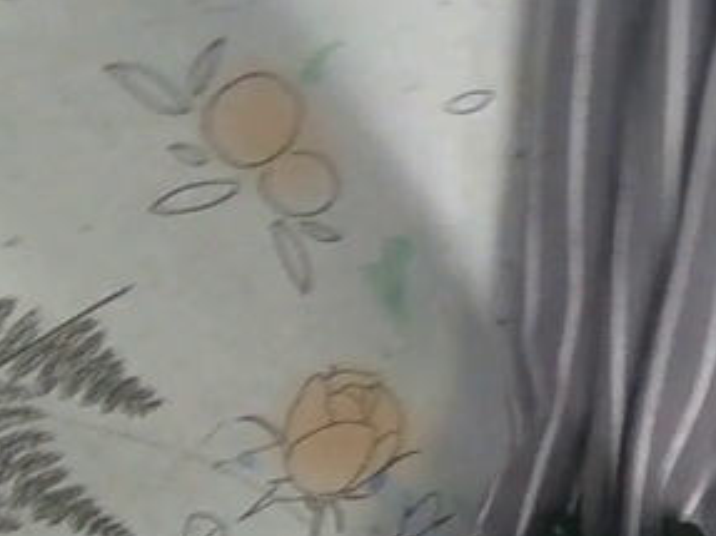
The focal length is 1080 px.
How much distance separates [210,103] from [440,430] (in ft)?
0.175

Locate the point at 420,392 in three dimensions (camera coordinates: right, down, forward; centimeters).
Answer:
(0.9, 1.8, 15.6)

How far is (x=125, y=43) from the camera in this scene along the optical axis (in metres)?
0.152

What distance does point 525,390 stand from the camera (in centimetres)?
15.4

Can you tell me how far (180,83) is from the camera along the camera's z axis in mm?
152

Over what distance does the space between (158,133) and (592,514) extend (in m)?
0.079

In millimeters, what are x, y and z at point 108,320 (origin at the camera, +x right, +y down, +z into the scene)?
(-32, 8, 156)

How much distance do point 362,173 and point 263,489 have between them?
4.7 cm

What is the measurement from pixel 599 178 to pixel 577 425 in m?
0.035

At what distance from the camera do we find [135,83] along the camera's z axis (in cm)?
15.2

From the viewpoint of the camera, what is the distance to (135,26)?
0.152m

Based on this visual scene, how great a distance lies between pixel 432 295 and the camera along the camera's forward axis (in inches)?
6.06

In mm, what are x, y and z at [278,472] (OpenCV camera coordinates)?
(-11, 29, 158)

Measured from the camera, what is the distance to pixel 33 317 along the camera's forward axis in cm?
15.6

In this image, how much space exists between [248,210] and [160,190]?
0.44 inches

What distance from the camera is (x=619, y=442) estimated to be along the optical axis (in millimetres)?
151

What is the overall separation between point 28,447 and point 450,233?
64 millimetres

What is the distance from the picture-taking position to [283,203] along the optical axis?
0.503 ft
